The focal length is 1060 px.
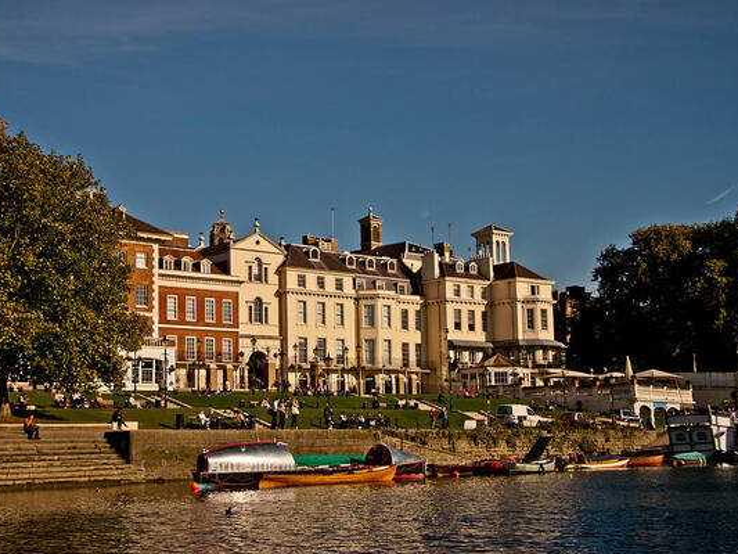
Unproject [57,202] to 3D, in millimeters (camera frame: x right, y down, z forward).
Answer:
(-14368, -3416, 48651)

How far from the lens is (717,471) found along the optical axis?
57169mm

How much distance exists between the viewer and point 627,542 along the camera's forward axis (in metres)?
29.6

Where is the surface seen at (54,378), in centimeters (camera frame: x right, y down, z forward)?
(-1421, 460, 4768)

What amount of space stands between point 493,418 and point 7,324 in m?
33.5

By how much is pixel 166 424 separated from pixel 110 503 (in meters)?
15.1

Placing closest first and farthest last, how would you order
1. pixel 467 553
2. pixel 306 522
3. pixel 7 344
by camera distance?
pixel 467 553 < pixel 306 522 < pixel 7 344

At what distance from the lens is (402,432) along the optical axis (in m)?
56.3

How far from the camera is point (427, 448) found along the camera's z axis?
187ft

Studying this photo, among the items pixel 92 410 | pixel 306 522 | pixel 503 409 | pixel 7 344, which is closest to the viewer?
pixel 306 522

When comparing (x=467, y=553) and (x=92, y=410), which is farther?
(x=92, y=410)

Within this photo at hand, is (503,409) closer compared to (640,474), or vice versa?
(640,474)

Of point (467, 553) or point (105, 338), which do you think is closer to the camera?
point (467, 553)

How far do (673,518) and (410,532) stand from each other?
945 centimetres

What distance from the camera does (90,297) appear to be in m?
49.3

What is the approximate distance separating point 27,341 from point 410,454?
18651 mm

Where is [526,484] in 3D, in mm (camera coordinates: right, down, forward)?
(7255, 9517, 48792)

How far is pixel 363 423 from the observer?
57501 millimetres

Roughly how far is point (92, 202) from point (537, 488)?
24.8 m

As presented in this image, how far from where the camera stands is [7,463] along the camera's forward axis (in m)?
41.3

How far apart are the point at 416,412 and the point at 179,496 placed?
28.6m

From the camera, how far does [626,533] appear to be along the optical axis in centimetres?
3122

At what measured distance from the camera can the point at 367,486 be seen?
46191 mm
